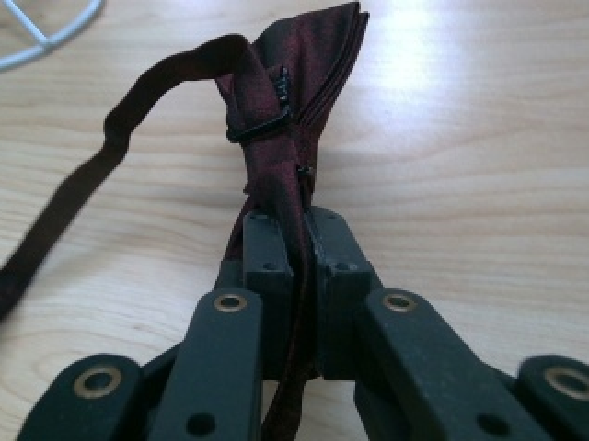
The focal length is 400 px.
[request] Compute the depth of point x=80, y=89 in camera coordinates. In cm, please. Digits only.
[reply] 21.5
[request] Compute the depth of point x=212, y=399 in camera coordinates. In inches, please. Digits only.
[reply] 1.9
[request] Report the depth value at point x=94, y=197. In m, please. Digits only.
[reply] 0.171
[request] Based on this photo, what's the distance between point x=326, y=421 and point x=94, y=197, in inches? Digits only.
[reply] 5.2
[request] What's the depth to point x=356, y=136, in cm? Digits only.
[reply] 18.3
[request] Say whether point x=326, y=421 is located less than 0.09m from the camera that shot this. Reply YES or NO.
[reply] NO
